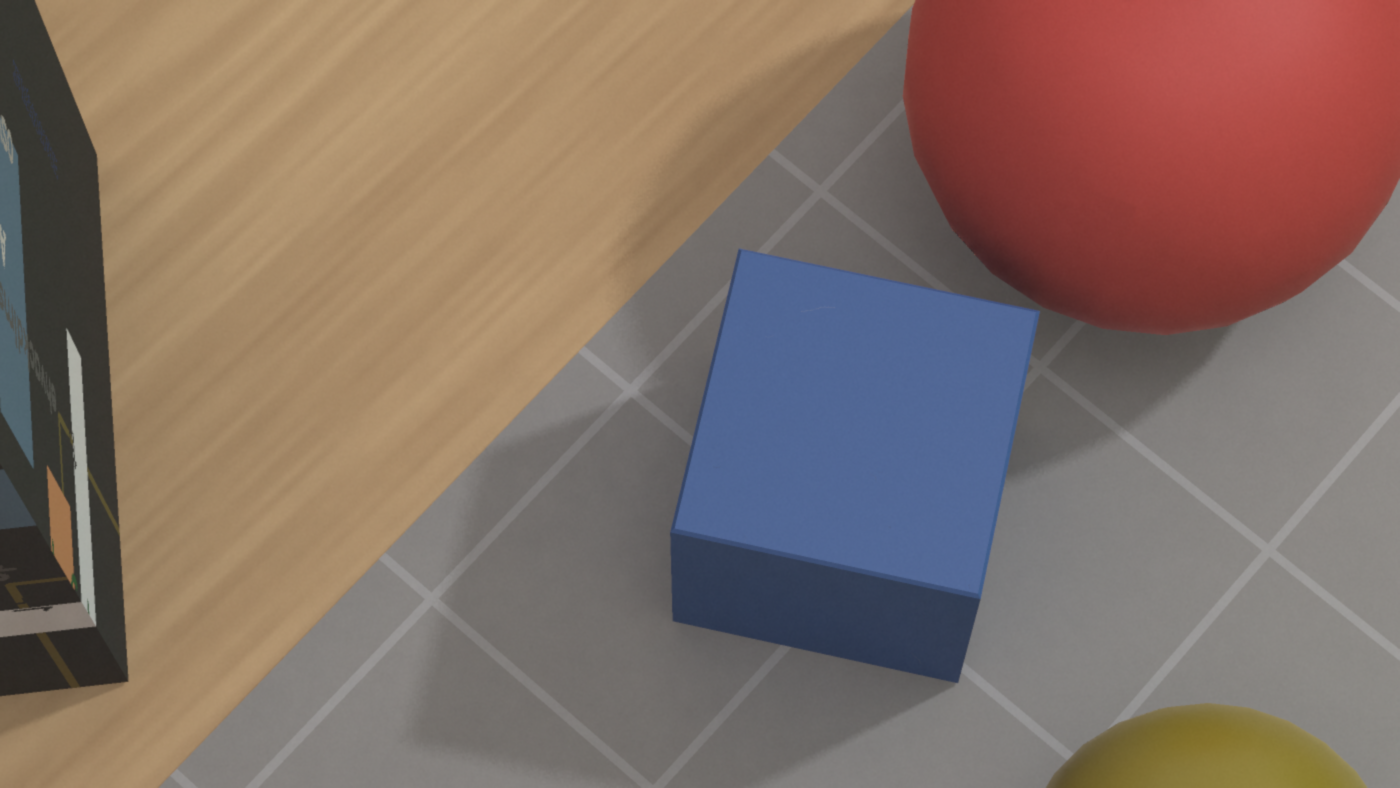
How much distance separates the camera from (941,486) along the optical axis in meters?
0.492

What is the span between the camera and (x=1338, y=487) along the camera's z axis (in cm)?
54.0

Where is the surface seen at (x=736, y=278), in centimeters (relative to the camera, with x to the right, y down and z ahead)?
(0.5, -1.7, 50.3)

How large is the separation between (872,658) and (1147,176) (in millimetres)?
90

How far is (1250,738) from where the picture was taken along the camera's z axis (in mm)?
475

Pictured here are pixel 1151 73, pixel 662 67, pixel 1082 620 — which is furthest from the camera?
pixel 662 67

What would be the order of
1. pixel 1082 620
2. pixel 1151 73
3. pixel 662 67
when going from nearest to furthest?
pixel 1151 73
pixel 1082 620
pixel 662 67

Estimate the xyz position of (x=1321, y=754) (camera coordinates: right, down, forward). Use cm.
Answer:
(8.9, 5.2, 47.8)

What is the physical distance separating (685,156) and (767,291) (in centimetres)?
6.6

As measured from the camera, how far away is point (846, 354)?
0.499 meters

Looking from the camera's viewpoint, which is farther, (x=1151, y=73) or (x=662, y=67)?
(x=662, y=67)

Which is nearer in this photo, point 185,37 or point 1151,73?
point 1151,73

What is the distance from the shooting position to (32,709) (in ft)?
1.734

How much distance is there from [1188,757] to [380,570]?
0.138 meters

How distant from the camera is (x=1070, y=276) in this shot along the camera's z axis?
507 mm

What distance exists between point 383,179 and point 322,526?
0.203 ft

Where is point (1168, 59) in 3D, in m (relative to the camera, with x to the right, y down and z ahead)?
(0.068, -0.049, 0.487)

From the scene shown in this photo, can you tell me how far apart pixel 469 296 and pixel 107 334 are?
60 mm

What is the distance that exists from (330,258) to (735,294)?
8.6 centimetres

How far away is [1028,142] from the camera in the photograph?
49.5 centimetres

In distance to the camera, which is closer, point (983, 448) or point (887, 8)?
point (983, 448)

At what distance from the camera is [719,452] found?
0.493 m

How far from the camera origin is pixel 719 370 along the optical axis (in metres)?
0.498
